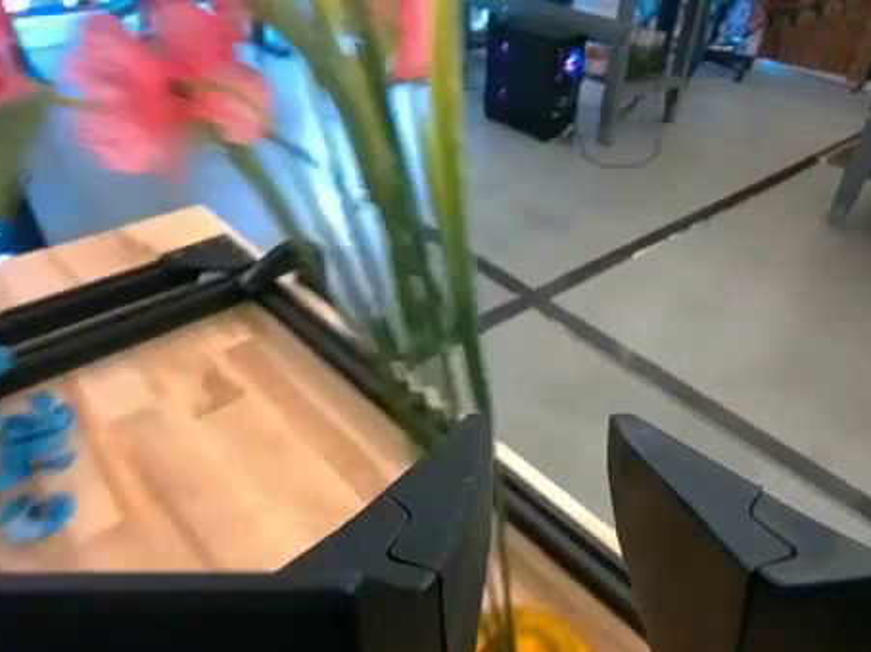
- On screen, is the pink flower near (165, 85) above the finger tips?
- Yes.
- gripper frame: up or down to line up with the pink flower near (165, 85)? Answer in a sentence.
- In the end effector's frame, pointing straight at the pink flower near (165, 85) requires the gripper to move up.
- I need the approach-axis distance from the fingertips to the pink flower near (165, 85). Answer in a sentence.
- The forward offset of the pink flower near (165, 85) from the gripper's fingertips along the gripper's axis is 2.8 centimetres.
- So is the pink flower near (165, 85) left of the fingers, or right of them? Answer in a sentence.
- To bring the tool in line with the pink flower near (165, 85), nudge it left.
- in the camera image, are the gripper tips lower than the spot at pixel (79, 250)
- Yes.
